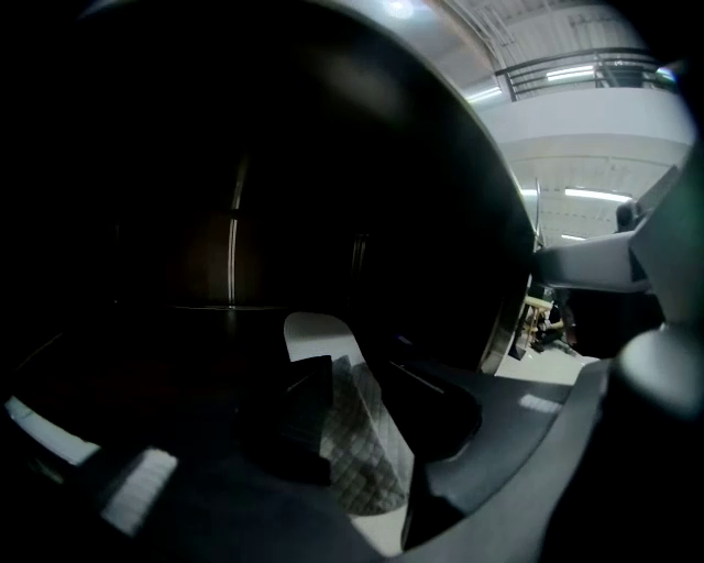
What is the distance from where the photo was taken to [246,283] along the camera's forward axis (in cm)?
38.7

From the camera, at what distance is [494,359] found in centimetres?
18.9

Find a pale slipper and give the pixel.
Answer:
(358, 440)

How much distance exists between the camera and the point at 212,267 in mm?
336

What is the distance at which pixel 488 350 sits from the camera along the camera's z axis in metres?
0.197

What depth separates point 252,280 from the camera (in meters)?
0.393

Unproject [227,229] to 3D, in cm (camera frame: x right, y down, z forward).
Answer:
(-30.3, -12.1, 33.6)

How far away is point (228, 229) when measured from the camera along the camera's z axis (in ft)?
1.106

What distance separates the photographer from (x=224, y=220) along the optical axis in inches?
12.92

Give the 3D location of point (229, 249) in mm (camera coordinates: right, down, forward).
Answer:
(-302, -74, 349)

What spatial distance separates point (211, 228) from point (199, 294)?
0.549 feet

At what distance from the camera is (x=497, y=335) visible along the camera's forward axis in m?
0.188

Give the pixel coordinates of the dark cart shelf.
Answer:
(164, 351)
